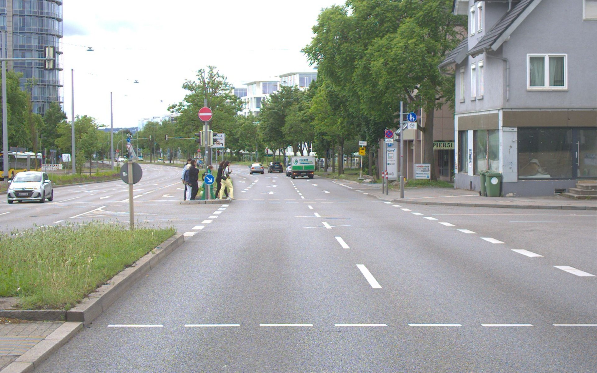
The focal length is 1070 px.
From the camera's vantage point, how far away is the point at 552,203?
38.1m

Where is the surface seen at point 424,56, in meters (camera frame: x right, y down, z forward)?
(6.96, -6.81, 57.73)

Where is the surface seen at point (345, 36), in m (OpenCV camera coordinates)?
(2.78, -8.30, 60.88)

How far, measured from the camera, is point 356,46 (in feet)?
199

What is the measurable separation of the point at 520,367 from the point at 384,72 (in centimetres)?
5137

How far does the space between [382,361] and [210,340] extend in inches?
68.1

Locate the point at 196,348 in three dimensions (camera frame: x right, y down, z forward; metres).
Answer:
(-0.84, 1.38, 8.95)

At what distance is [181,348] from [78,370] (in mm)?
1158

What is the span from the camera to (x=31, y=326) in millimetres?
9660

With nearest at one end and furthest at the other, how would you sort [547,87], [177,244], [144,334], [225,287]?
[144,334] → [225,287] → [177,244] → [547,87]

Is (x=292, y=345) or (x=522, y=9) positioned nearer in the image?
(x=292, y=345)

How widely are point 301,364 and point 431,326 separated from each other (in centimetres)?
240

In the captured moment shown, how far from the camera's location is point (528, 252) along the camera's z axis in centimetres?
1889

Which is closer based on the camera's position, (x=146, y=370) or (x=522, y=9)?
(x=146, y=370)

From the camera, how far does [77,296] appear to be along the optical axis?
1039 cm

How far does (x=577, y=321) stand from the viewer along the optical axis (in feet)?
35.2

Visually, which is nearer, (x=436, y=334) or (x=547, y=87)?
(x=436, y=334)

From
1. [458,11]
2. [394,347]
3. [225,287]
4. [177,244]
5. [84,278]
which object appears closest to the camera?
[394,347]

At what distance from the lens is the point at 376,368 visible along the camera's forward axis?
8.12 m

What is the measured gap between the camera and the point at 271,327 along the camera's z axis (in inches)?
402

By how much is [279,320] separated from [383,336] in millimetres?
1375

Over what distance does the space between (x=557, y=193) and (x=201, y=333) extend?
3601 cm

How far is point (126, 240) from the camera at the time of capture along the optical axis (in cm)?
1678
